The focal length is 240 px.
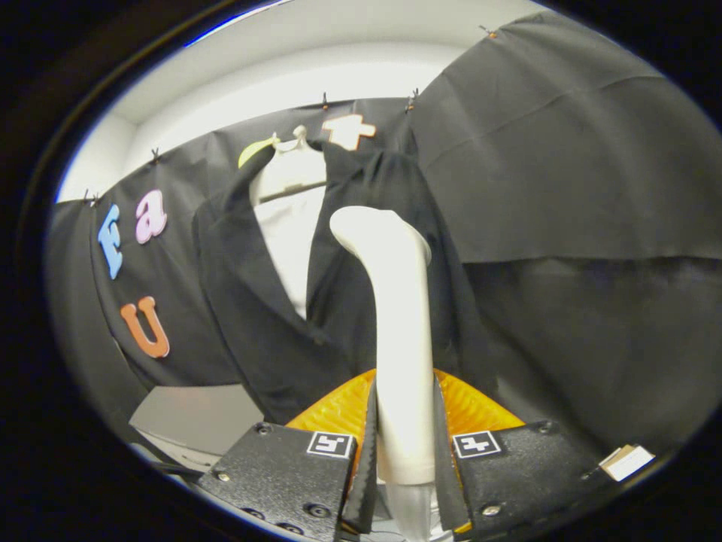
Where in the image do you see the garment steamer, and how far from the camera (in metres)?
(395, 324), 0.125 metres

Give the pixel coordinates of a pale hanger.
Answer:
(293, 162)

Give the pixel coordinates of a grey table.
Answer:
[185, 415]

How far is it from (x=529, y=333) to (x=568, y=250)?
31.0 centimetres

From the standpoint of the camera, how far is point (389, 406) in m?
0.10

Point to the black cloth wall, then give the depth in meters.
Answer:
(583, 173), 0.256 meters

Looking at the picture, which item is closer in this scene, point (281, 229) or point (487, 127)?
point (281, 229)

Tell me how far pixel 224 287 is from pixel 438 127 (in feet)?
2.58

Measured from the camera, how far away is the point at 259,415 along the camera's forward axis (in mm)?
390

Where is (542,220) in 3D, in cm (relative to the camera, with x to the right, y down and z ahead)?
(36.7, -12.7, 38.8)

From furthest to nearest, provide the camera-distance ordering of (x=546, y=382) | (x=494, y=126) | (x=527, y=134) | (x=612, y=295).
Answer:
(x=546, y=382) → (x=494, y=126) → (x=527, y=134) → (x=612, y=295)

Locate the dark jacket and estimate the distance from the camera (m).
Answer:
(260, 302), 0.321 m

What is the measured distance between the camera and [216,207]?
1.096ft

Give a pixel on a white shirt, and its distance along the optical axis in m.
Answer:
(291, 248), 0.332 m

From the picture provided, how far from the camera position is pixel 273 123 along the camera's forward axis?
2.408 ft

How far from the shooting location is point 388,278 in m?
0.14

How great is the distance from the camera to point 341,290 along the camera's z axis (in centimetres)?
32.1

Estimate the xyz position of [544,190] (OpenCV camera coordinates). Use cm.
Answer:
(35.9, -19.4, 35.9)

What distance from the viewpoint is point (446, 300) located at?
32.6 centimetres

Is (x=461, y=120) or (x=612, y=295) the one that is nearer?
(x=612, y=295)

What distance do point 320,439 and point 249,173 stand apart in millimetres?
401

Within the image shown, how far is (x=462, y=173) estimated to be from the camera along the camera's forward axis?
0.60 meters
